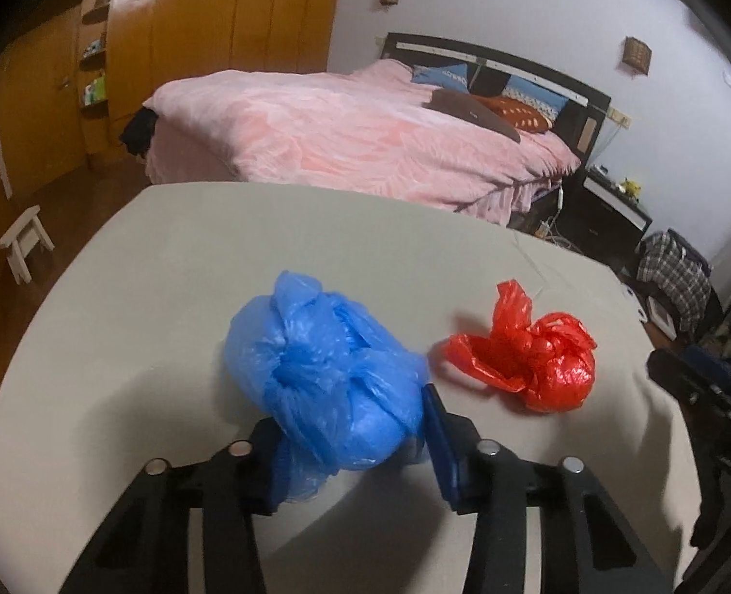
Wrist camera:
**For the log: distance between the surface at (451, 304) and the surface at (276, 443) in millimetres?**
Approx. 142 mm

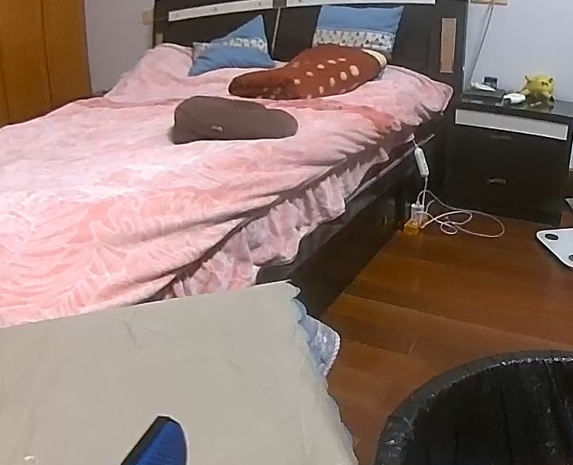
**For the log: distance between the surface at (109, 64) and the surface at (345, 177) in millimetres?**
Approx. 2697 mm

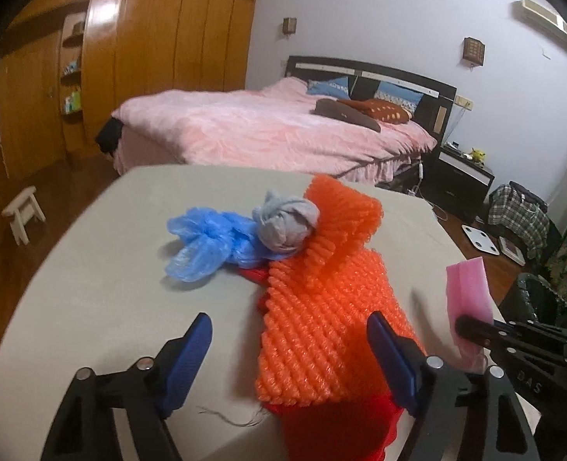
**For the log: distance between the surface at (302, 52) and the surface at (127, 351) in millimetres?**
Approx. 3122 mm

